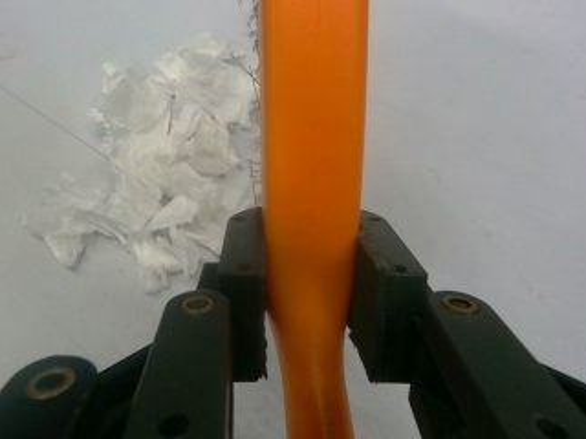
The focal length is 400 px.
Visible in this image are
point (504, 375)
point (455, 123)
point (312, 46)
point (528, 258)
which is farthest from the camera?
point (455, 123)

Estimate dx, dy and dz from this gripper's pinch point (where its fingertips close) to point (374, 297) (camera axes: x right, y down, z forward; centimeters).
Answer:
(1.4, 0.9, -3.4)

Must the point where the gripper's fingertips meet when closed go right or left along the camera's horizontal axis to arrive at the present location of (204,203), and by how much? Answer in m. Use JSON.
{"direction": "left", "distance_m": 0.050}

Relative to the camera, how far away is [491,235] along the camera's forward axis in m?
0.197

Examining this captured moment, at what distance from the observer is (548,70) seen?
8.54 inches

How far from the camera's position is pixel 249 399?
188 millimetres

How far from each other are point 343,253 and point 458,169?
0.143 meters

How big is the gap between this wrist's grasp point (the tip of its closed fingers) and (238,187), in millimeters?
112

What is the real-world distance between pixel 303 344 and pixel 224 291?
0.089 feet

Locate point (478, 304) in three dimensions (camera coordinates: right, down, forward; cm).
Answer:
(3.3, 1.5, 7.4)

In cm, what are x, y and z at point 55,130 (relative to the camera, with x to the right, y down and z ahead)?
(-15.2, -5.7, 24.5)

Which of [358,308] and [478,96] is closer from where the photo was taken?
[358,308]

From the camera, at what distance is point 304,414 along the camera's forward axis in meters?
0.095

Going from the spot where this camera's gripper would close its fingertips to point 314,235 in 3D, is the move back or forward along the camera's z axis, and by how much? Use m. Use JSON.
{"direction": "back", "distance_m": 0.026}

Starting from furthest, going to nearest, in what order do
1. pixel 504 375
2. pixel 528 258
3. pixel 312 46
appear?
1. pixel 528 258
2. pixel 312 46
3. pixel 504 375

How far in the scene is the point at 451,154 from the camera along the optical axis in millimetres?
210

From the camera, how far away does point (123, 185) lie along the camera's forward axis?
0.749 ft

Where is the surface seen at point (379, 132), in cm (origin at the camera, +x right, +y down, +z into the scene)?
(4.7, -4.7, 21.8)

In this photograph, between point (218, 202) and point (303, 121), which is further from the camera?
point (218, 202)

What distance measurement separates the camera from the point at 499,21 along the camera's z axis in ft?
0.751

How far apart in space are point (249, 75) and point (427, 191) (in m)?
0.122

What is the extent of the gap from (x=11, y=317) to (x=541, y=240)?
0.916 ft

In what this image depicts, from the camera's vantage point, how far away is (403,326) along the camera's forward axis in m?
0.078

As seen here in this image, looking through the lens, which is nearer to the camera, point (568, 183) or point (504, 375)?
point (504, 375)

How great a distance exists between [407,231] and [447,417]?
142mm

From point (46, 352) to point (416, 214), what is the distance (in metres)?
0.207

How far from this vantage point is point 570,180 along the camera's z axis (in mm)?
200
